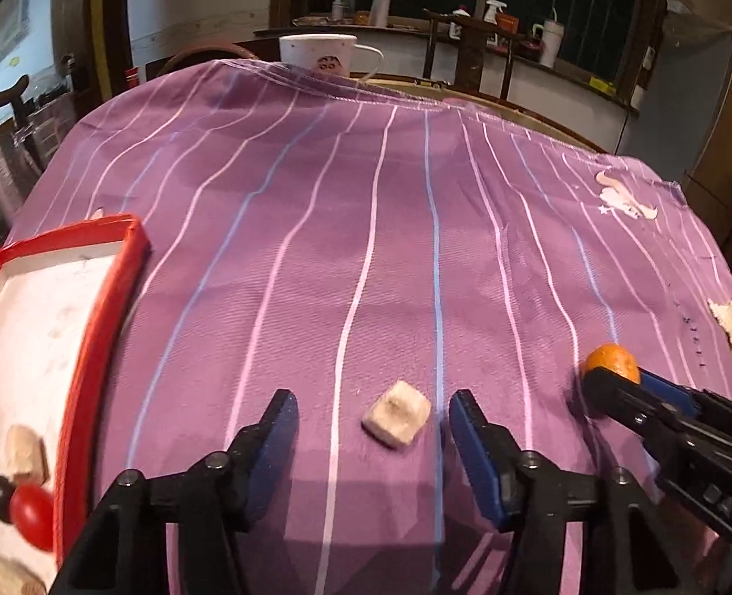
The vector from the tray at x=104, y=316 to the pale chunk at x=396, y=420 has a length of fourteen centimetres.
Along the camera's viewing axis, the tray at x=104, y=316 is twelve centimetres out.
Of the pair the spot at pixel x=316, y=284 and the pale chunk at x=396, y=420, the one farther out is the spot at pixel x=316, y=284.
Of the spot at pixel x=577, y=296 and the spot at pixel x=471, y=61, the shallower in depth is the spot at pixel x=577, y=296.
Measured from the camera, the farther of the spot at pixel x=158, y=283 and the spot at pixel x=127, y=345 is the spot at pixel x=158, y=283.
